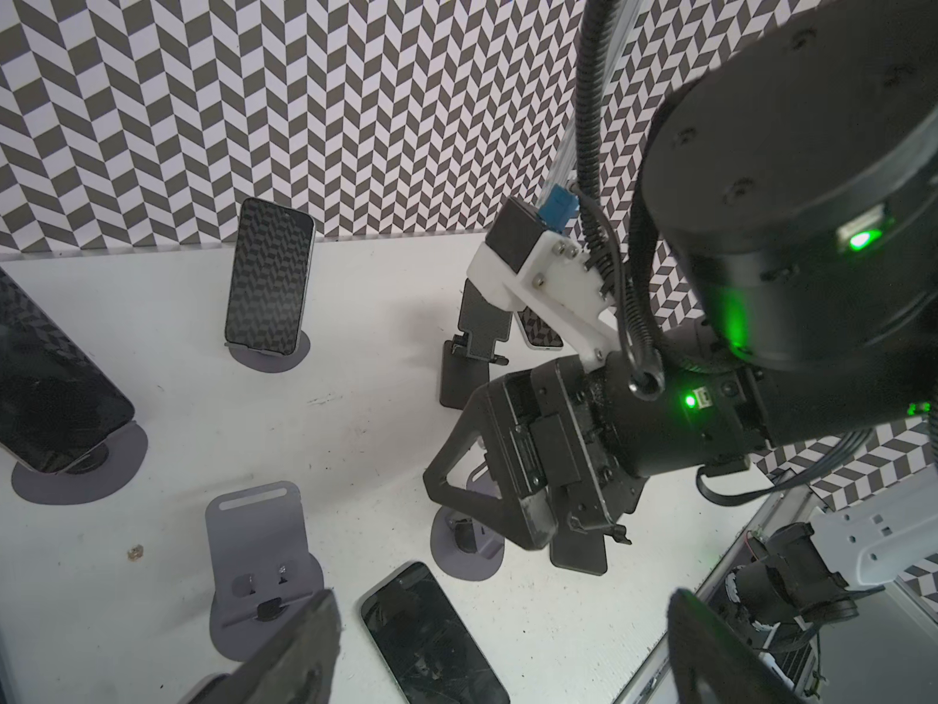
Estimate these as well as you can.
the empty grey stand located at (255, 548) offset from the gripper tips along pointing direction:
0.145 meters
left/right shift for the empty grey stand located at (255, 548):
left: 0.171 meters
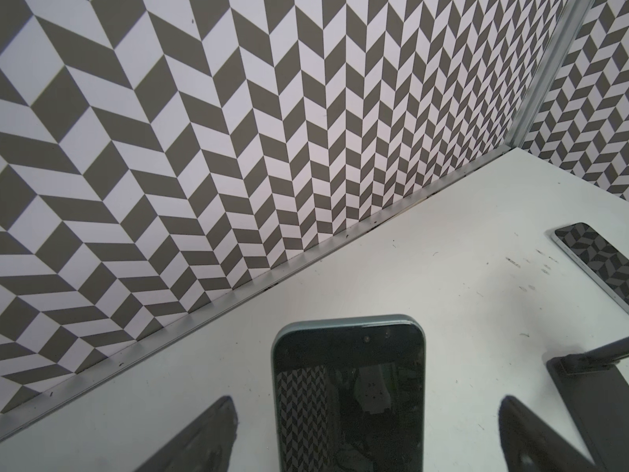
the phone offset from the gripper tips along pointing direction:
0.027 meters
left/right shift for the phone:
left: 0.003 meters
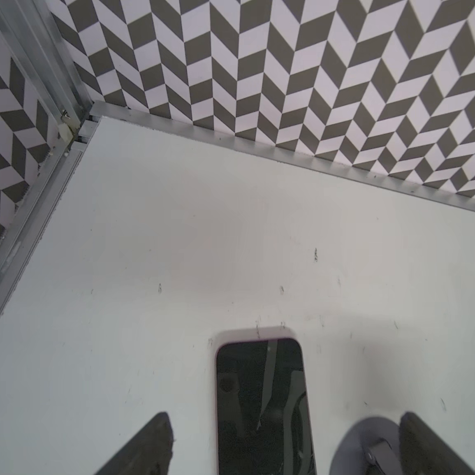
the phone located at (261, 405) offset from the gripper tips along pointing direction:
0.090 meters
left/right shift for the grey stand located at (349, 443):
right: 0.063 meters
